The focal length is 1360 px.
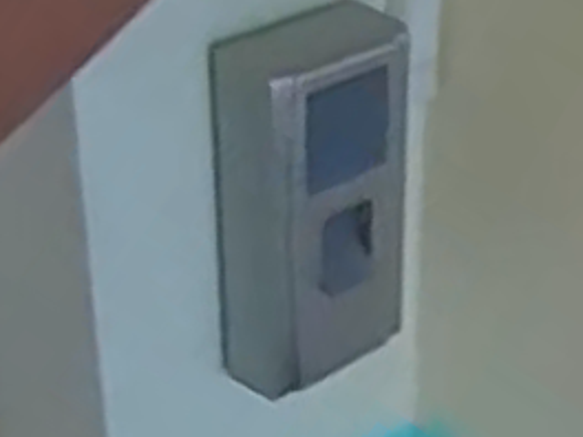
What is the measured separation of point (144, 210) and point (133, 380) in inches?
2.95

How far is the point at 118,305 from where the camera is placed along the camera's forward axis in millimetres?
531

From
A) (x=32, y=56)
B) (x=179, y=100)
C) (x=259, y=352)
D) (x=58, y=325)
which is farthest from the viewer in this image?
(x=58, y=325)

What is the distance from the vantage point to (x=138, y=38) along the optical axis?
479 mm

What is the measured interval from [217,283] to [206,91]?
0.09 metres

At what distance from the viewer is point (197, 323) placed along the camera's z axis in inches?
21.94

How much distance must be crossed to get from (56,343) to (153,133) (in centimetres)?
16.7

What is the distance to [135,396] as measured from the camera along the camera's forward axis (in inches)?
21.73

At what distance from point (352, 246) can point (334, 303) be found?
0.081 feet

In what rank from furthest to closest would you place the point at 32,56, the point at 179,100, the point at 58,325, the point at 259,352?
the point at 58,325 > the point at 259,352 > the point at 179,100 > the point at 32,56

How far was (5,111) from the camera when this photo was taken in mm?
295

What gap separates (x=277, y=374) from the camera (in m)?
0.56

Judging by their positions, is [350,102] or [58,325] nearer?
[350,102]

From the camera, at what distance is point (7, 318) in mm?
622

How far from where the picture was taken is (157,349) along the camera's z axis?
55.0 centimetres

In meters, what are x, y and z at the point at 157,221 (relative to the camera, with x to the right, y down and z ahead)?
(-0.051, 0.001, 0.525)

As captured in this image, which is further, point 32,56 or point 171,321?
point 171,321

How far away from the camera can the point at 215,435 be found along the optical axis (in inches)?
23.03

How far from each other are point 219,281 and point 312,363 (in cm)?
5.1

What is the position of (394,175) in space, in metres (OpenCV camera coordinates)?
(0.042, -0.017, 0.550)

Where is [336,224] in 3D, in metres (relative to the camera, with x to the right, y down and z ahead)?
(0.018, 0.002, 0.539)

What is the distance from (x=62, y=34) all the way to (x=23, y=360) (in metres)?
0.37

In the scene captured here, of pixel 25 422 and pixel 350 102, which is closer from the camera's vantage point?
pixel 350 102
